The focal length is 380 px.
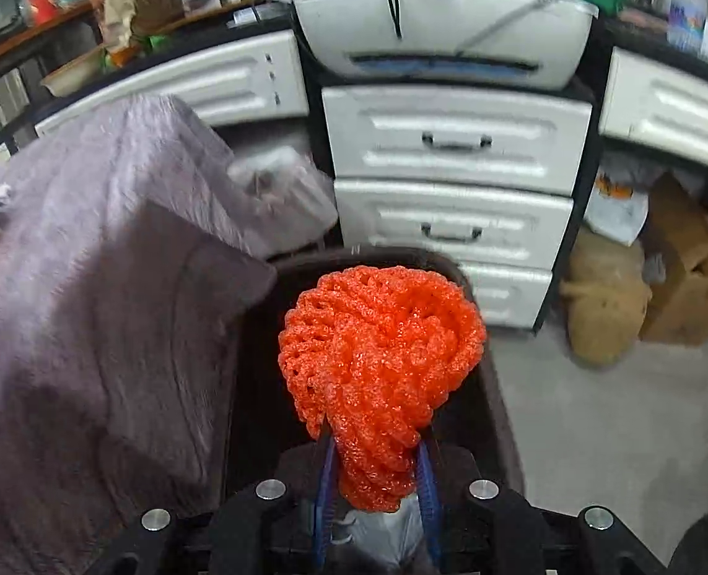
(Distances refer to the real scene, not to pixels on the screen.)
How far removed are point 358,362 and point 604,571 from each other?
81 mm

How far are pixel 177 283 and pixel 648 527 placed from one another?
3.086ft

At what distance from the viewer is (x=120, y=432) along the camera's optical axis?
158mm

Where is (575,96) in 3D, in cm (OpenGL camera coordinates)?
(33.4, 30.9, -46.7)

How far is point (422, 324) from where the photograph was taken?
111mm

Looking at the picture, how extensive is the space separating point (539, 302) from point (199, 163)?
73.9cm

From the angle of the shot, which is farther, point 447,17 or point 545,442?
point 545,442

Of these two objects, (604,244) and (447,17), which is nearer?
(447,17)

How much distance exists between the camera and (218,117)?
626 mm

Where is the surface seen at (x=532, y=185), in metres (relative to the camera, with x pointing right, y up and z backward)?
(0.306, 0.184, -0.598)

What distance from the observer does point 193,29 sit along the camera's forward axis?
2.129 feet

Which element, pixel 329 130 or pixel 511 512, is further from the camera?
pixel 329 130

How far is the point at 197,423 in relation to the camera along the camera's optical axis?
242 mm

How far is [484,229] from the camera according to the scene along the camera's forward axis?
680 millimetres

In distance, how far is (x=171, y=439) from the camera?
0.203 m

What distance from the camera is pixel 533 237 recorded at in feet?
2.166

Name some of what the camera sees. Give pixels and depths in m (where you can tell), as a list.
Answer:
- dark bin (253, 370): 0.325 m
- orange foam net (379, 358)
- tabletop (85, 320): 0.143 m

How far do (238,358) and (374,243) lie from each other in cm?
50.4
